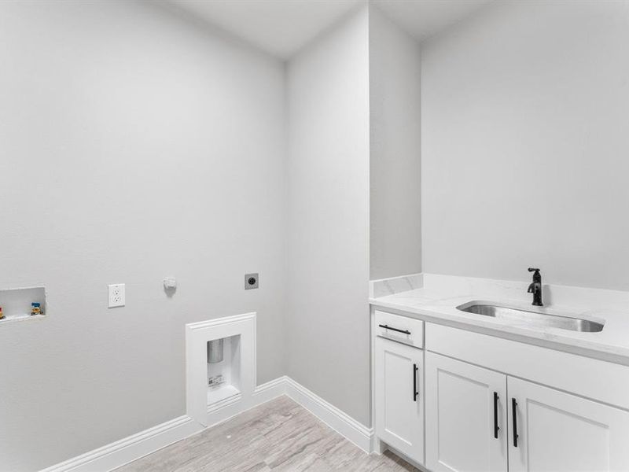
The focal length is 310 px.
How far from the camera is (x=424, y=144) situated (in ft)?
7.48

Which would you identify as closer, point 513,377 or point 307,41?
point 513,377

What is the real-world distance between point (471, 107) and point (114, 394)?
2776 millimetres

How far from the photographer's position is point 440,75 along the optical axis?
2.19 meters

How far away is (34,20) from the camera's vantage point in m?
1.48

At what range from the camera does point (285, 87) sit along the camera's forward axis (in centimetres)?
254

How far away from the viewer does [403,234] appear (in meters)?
2.12

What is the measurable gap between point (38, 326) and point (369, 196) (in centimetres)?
186

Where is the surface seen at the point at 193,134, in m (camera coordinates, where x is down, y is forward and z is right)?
(-0.67, 2.02, -0.80)

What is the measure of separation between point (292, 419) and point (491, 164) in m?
2.16

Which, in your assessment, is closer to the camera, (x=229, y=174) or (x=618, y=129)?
(x=618, y=129)

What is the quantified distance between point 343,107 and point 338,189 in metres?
0.54

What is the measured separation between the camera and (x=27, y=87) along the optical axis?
1465mm

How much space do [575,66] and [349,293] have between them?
5.67ft

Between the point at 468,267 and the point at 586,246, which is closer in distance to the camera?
the point at 586,246

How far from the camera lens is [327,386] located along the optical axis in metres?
2.16

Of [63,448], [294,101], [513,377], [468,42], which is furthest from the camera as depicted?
[294,101]

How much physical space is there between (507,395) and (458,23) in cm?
224

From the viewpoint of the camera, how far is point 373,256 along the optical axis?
1894 mm

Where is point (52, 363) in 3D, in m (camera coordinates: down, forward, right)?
(0.64, 1.53, -1.32)

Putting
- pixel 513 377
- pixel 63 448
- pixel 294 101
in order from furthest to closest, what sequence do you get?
pixel 294 101, pixel 63 448, pixel 513 377

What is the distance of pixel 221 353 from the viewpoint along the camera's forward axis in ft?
7.48

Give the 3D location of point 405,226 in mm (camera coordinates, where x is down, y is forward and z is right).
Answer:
(-63, 2137, 625)
